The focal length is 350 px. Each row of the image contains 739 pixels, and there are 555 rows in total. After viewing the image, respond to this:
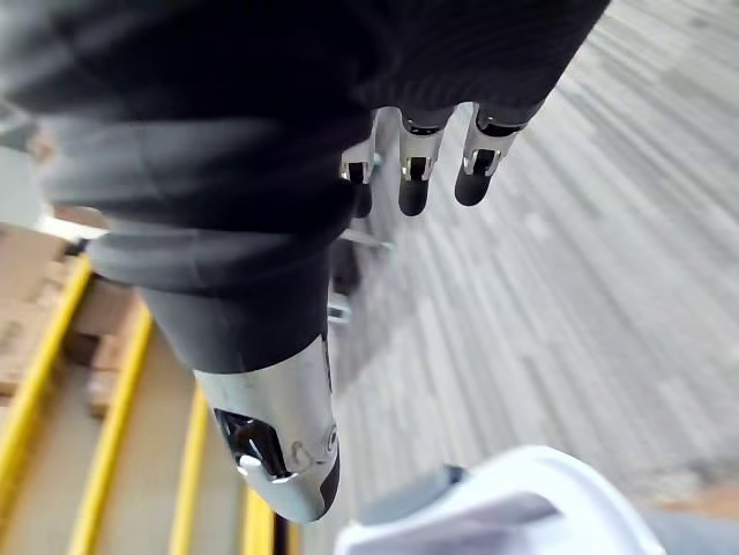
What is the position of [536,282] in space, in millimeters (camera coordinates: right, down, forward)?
(423, -17, 850)

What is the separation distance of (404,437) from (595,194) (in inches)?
36.54

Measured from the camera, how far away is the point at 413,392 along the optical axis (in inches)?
48.42

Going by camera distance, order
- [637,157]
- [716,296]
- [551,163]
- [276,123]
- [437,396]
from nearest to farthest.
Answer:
[276,123] < [716,296] < [637,157] < [551,163] < [437,396]

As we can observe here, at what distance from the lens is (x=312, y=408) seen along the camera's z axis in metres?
0.077

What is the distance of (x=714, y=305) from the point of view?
21.12 inches

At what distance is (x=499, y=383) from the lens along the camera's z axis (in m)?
0.891

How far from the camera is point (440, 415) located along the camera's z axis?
1.075 metres

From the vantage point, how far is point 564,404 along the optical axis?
28.59 inches

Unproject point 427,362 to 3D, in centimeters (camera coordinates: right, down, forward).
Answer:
(22.7, 24.5, 118.8)

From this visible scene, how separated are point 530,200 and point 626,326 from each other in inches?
15.92

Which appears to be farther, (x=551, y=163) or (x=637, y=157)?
(x=551, y=163)

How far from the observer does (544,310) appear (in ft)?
2.668

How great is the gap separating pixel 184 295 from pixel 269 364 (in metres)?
0.020

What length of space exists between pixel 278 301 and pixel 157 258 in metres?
0.020

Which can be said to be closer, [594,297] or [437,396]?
[594,297]

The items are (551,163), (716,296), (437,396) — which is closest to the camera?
(716,296)

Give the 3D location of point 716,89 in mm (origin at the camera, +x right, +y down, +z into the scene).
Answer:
(612, -344, 592)

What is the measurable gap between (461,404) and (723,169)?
2.441 ft

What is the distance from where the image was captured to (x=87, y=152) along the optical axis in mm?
47

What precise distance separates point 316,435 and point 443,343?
1.097 m

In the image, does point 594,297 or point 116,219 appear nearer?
point 116,219

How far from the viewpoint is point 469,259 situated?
1.097 m
